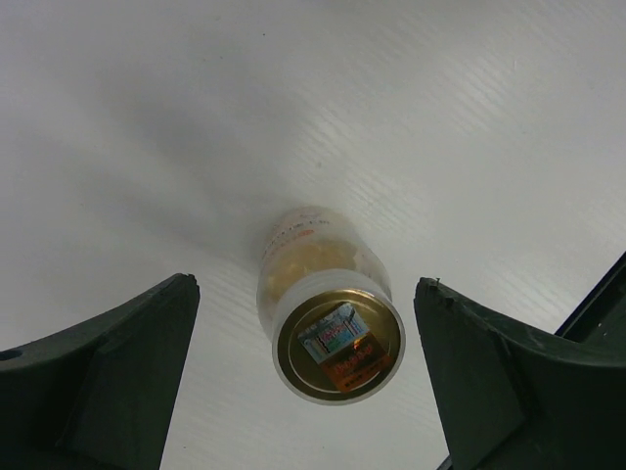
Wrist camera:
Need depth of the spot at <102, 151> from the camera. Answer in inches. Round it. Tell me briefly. The spot at <102, 151> is at a depth of 7 in.
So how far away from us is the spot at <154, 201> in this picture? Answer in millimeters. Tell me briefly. In this image, the depth of the spot at <154, 201> is roughly 186 mm.
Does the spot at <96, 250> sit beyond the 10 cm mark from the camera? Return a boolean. true
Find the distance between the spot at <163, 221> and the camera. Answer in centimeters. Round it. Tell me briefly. The spot at <163, 221> appears at a camera distance of 19 cm.
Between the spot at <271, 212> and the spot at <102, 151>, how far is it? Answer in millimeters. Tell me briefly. The distance from the spot at <102, 151> to the spot at <271, 212> is 84 mm.
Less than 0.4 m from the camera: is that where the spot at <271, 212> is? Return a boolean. true
